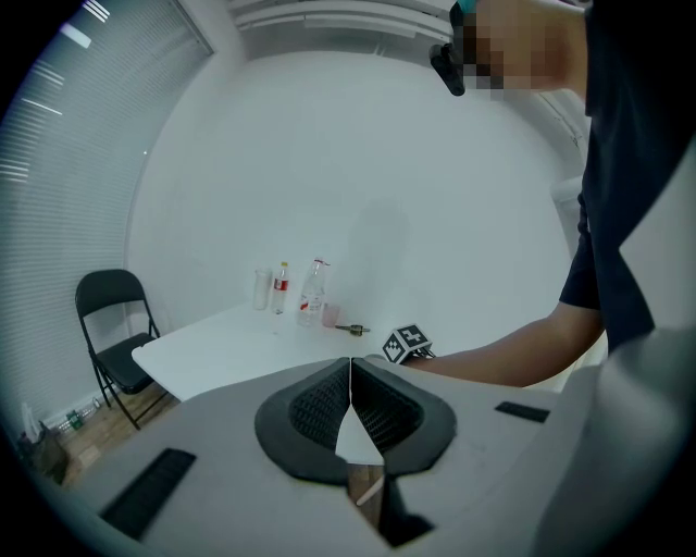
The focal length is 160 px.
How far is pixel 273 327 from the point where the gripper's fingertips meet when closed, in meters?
0.591

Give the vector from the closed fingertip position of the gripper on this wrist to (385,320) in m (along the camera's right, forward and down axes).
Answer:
(0.170, 0.668, 0.155)

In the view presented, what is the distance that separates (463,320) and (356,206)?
0.825 meters

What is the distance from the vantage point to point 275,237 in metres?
0.733

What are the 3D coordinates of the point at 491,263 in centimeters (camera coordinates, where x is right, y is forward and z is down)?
(79.6, 75.2, -7.9)

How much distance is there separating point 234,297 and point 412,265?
3.005 feet

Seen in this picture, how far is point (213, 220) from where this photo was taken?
2.359 feet

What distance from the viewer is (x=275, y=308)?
74.0 centimetres

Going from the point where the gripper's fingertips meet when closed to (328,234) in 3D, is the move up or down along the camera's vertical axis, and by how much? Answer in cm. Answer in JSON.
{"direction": "up", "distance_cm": 25.3}

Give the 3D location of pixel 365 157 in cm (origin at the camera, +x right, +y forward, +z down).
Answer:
(8.3, 70.3, -59.8)

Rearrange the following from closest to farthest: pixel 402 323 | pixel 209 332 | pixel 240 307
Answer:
pixel 209 332
pixel 240 307
pixel 402 323

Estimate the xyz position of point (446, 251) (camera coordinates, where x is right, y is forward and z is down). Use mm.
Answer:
(485, 745, -130)

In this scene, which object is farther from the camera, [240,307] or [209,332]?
[240,307]

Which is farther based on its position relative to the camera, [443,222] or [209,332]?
[443,222]

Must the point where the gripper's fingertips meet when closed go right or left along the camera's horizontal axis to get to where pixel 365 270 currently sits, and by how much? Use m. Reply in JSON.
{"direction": "right", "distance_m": 0.069}

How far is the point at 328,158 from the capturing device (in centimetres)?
70.3

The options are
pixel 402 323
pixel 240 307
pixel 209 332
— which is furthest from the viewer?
pixel 402 323

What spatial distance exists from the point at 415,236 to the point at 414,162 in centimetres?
39.4

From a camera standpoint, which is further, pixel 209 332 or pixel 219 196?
pixel 219 196

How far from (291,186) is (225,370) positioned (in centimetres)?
78.1

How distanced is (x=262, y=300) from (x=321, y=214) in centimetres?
48.8

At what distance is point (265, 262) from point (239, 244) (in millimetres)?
180

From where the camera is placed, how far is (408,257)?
0.748 metres

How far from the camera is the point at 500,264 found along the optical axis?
753 millimetres

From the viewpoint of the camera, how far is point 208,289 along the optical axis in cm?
74.6

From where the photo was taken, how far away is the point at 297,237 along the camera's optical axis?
0.734 meters

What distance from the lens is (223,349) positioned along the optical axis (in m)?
0.374
